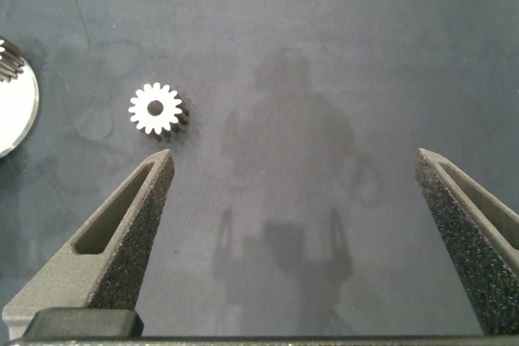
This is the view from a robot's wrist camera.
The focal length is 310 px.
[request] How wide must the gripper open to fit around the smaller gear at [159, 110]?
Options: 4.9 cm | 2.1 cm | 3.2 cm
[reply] 4.9 cm
